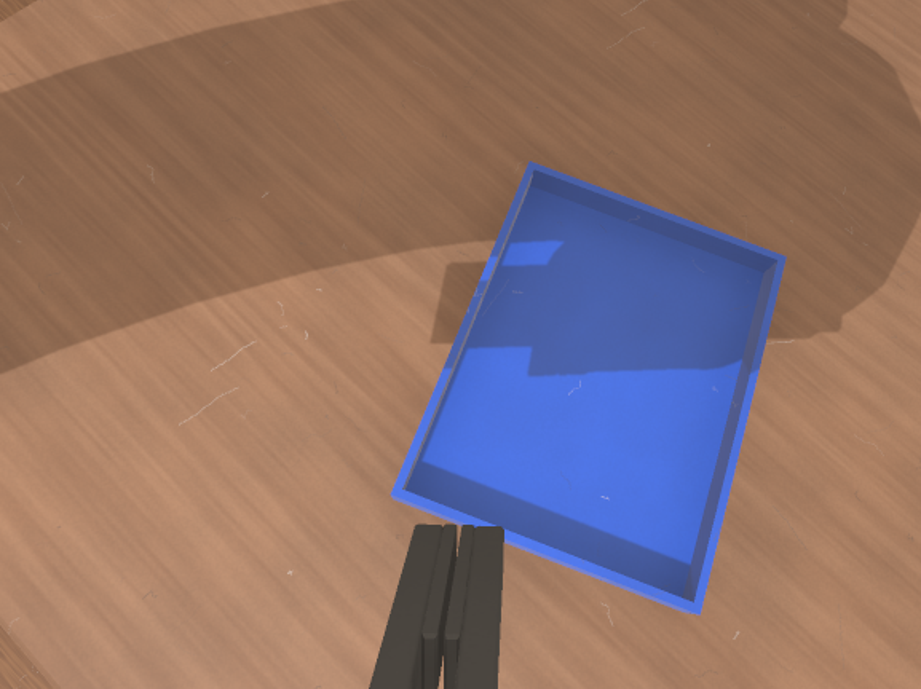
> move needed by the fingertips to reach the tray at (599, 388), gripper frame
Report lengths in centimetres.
Right: 3.4 cm; up: 0.2 cm; forward: 8.3 cm
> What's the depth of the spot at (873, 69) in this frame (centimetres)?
27.0 cm
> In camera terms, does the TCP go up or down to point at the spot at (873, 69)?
Up
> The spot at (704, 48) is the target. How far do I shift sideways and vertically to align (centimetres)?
Right: 7.8 cm; up: 10.6 cm
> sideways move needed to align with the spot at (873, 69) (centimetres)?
Right: 14.3 cm
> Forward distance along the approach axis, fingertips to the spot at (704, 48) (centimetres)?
16.1 cm
